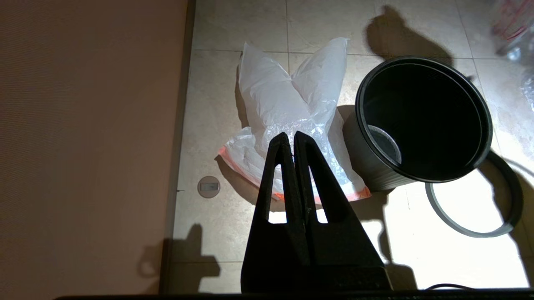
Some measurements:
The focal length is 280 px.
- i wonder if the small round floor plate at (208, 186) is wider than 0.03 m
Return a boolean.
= True
